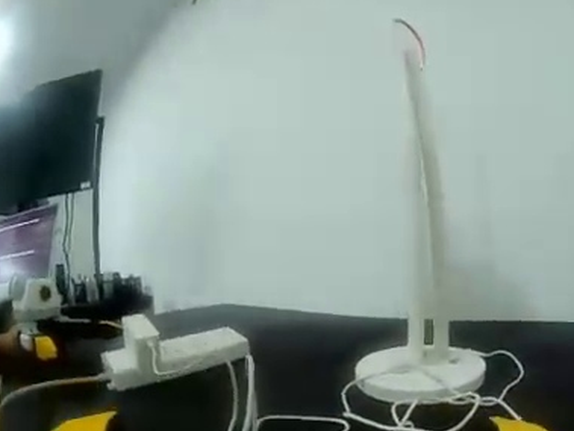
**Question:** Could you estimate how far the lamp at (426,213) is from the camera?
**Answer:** 31.9 cm

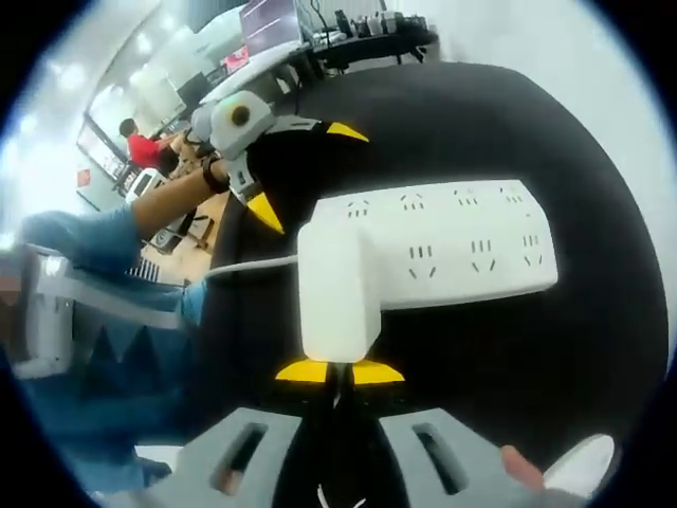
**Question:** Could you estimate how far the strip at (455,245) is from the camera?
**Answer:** 14.0 cm

